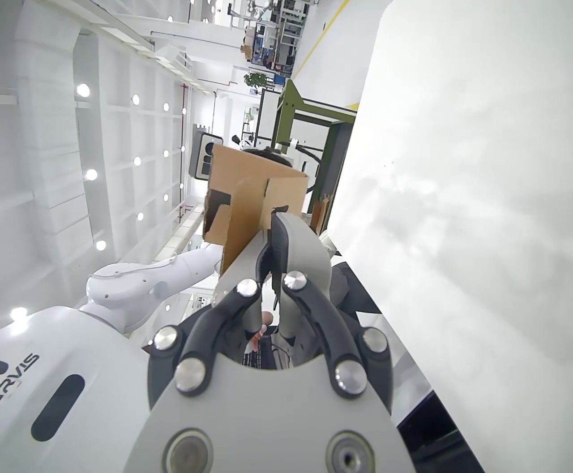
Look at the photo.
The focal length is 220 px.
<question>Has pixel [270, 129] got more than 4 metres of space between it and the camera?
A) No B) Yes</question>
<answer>A</answer>
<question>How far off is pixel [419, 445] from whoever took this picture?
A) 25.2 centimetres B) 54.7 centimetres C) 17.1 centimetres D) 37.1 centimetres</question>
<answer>B</answer>
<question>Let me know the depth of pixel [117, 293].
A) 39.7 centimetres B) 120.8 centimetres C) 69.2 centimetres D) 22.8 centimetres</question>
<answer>A</answer>
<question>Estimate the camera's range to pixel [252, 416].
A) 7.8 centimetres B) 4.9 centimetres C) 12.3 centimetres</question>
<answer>B</answer>
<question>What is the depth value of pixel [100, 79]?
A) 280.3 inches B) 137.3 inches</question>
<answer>B</answer>
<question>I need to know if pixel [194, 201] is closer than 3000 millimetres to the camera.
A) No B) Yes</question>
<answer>A</answer>
